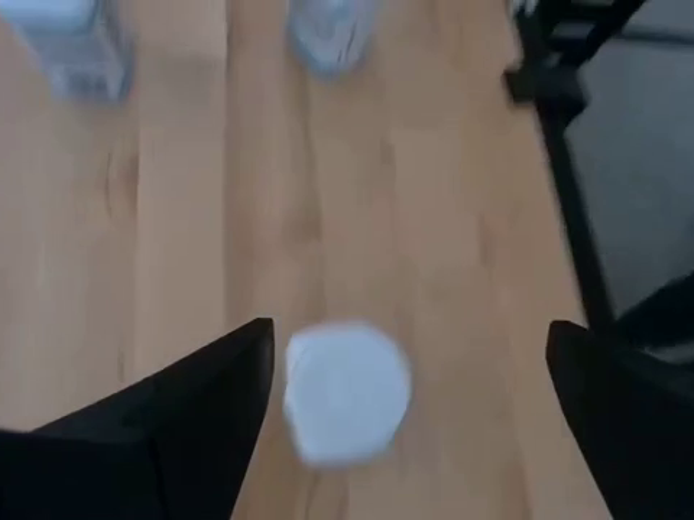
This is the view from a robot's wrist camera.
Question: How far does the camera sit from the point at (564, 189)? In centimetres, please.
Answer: Around 28.9 cm.

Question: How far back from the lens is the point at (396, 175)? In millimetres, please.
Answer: Looks like 272 mm.

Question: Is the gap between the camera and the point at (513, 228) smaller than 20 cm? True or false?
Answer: false

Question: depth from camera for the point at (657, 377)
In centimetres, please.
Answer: The depth is 7.3 cm.

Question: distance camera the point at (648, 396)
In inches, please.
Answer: 2.8 in.

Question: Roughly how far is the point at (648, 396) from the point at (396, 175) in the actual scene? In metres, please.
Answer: ~0.214 m

